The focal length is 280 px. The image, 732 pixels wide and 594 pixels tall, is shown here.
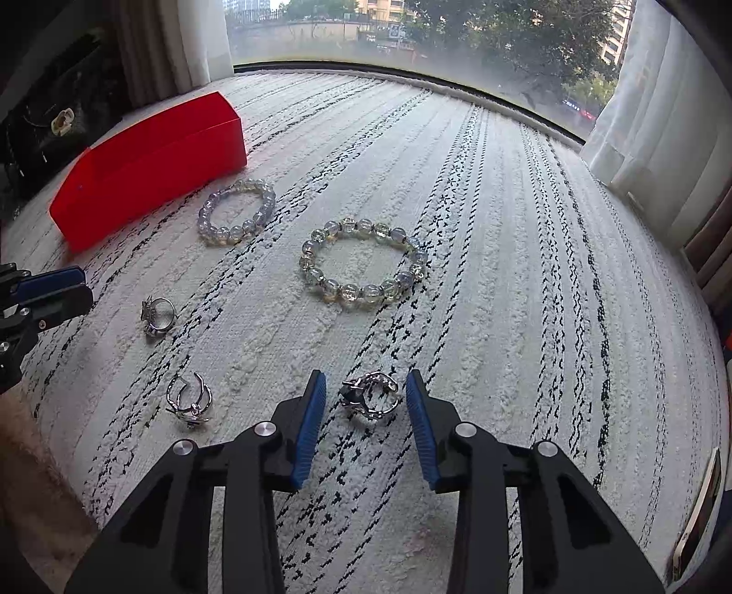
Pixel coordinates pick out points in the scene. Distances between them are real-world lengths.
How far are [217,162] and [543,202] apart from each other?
326 mm

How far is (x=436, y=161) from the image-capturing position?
0.257 meters

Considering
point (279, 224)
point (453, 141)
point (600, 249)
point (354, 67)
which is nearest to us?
point (279, 224)

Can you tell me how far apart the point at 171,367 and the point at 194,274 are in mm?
63

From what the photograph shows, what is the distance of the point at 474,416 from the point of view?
4.92 inches

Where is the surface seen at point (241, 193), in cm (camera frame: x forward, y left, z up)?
(20.4, 10.1, 9.2)

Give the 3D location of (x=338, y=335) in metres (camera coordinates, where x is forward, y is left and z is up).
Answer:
(0.144, 0.013, -0.016)

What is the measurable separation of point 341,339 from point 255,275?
0.220 ft

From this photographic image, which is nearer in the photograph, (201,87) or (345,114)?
(345,114)

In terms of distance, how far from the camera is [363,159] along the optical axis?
0.800 ft

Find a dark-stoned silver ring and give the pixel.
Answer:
[372,396]

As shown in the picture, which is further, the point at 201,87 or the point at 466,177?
the point at 201,87

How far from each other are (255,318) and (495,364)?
134mm

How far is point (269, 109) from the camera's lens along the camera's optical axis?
32.7 cm

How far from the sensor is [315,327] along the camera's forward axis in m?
0.144

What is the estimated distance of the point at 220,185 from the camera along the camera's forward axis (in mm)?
212

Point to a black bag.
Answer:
[50,119]

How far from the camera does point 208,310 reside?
0.145 m

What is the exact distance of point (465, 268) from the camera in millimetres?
177
